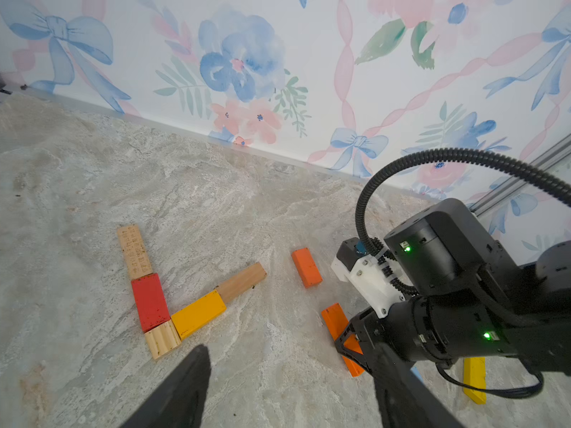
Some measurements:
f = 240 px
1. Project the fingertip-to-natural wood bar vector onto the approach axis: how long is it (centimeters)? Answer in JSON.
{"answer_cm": 19.7}
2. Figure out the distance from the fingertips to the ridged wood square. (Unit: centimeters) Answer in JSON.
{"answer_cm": 24.2}
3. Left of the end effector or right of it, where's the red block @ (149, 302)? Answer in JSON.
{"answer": "left"}
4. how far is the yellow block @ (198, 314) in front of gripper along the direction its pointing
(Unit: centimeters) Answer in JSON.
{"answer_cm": 15.3}
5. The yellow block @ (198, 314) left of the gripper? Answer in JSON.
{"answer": true}
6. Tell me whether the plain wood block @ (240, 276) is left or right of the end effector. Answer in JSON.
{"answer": "left"}
